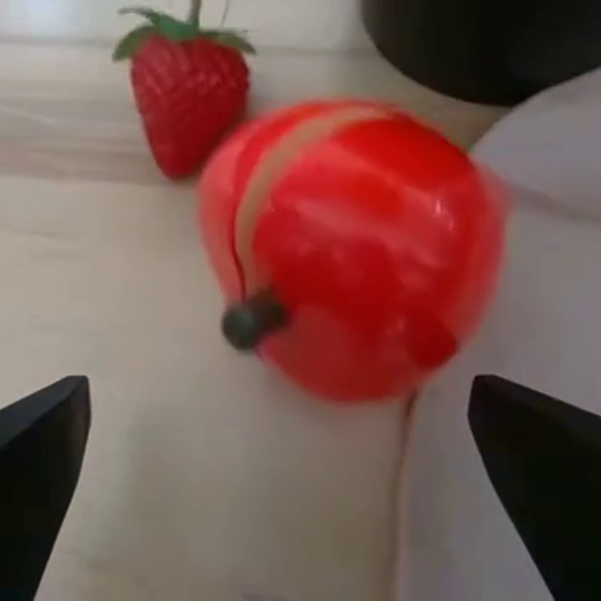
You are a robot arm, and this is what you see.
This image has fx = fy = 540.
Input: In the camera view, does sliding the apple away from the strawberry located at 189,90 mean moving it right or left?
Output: Right
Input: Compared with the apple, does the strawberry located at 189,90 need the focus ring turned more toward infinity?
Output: Yes
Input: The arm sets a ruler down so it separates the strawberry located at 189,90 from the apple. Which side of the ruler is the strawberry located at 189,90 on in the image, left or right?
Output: Left
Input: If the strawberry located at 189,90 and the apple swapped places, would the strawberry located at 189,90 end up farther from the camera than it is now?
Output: No
